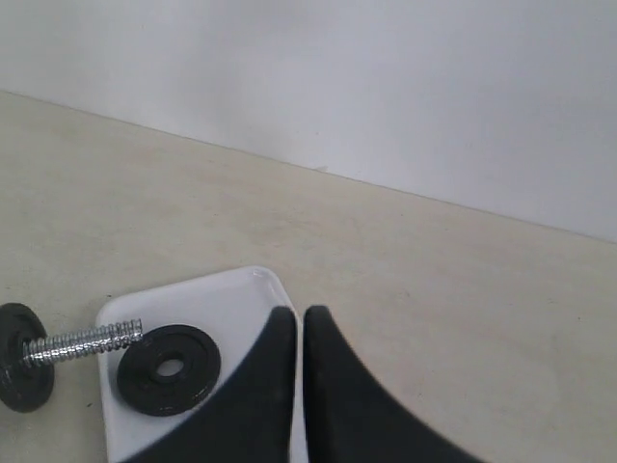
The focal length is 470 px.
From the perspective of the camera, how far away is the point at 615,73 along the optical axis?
0.532 meters

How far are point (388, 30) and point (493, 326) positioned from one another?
0.374m

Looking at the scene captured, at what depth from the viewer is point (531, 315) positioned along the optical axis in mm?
537

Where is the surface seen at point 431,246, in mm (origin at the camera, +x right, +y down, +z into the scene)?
(164, 46, 626)

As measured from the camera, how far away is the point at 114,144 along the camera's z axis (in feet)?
2.632

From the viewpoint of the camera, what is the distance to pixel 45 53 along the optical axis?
84.7cm

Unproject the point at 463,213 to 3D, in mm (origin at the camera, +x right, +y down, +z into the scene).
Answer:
(227, 4, 691)

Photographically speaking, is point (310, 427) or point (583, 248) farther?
point (583, 248)

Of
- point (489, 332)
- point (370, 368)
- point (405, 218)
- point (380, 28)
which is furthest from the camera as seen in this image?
point (405, 218)

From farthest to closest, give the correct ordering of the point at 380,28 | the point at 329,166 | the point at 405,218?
the point at 329,166
the point at 405,218
the point at 380,28

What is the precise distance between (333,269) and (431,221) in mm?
180

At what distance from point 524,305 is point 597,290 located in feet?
0.333

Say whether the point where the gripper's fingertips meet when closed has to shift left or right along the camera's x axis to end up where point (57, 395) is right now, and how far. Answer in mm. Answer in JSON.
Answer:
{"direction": "left", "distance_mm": 223}

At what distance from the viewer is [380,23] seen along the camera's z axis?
0.598 m

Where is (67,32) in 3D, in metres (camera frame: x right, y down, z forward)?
(-0.399, -0.299, 0.802)

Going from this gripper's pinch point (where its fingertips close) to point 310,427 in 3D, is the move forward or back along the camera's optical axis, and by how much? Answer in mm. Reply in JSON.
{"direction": "back", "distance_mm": 32}

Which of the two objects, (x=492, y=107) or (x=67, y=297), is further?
(x=492, y=107)

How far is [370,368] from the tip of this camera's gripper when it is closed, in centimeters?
37.5

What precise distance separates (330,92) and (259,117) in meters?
0.131

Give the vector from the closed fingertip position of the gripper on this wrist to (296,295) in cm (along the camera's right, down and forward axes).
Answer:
(-1.1, 6.5, 42.2)

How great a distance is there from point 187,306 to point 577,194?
0.513 m

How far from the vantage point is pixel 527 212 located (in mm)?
671

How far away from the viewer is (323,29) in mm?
631

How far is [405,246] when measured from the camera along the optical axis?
0.624 meters

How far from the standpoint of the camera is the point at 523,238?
64.9 centimetres

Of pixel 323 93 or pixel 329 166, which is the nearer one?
pixel 323 93

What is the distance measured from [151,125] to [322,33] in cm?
37.6
